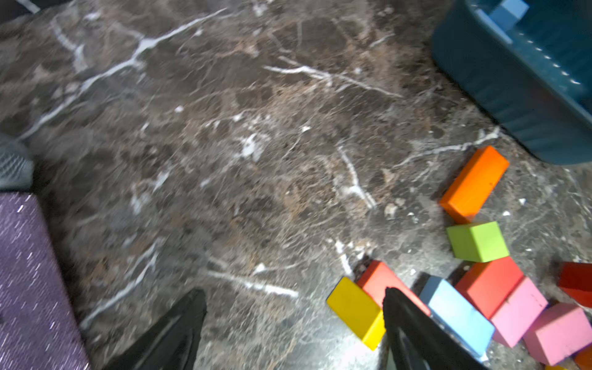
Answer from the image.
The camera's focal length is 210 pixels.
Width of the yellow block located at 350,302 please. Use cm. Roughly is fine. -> 3 centimetres
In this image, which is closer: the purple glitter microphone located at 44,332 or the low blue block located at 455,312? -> The purple glitter microphone
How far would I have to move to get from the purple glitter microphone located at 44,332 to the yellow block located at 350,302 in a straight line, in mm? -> 222 millimetres
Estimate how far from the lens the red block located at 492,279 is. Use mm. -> 197 millimetres
